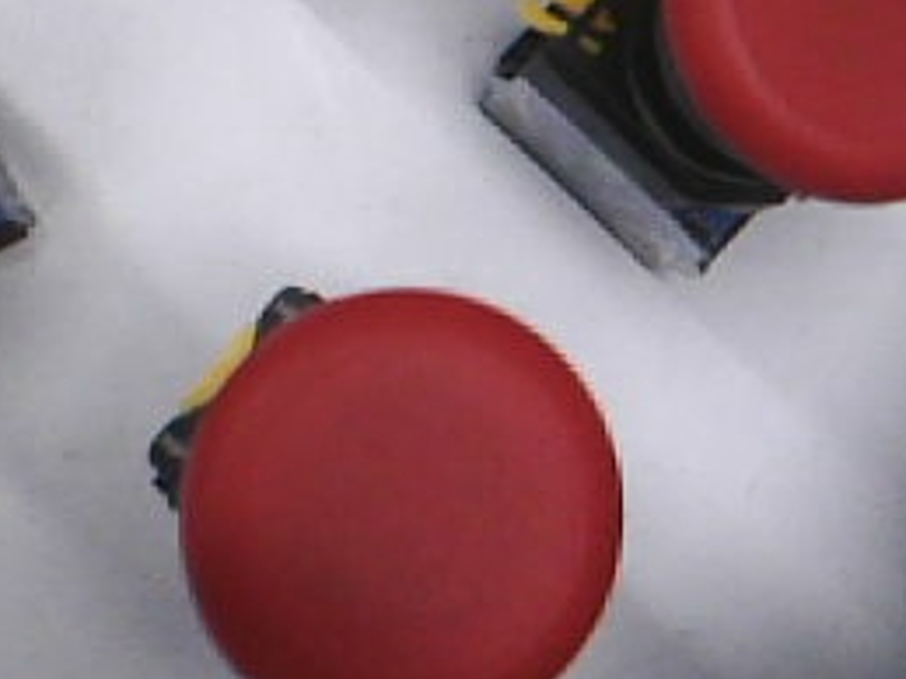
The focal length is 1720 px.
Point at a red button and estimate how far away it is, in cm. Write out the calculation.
Pixel: (400, 491)
Edge pixels: (183, 516), (620, 516)
Apparent size = 620 - 183 = 437 px
Real size ≈ 3.8 cm
Distance from the camera = focal length × real size / apparent size = 1720 × 3.8 / 437 = 15.0 cm
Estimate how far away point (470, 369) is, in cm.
14.9
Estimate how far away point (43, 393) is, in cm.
21.5
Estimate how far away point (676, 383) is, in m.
0.230
